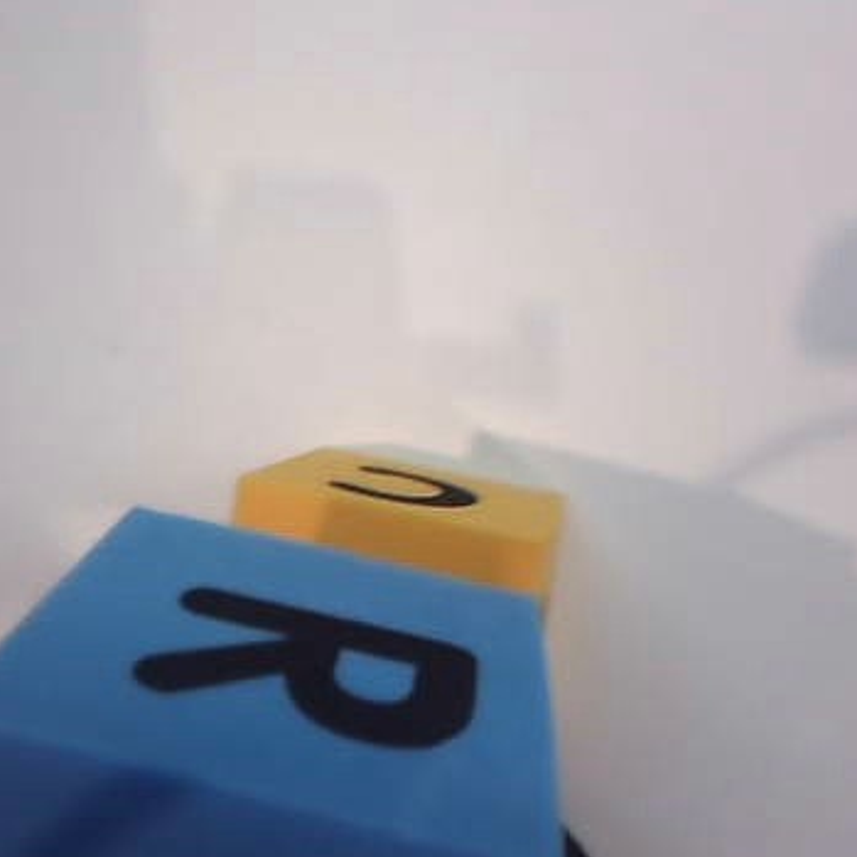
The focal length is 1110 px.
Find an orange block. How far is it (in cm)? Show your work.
Pixel: (403, 514)
Edges: (252, 469), (555, 553)
Size in pixels = √((555 − 252)² + (553 − 469)²) = 314 px
Physical size ≈ 5.2 cm
Depth = focal length × physical size / size in pixels = 1110 × 5.2 / 314 = 18.4 cm
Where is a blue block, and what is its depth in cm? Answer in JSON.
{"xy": [259, 779], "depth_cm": 8.5}
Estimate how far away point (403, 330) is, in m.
0.220
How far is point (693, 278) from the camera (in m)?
0.205
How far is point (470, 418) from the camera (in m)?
0.217
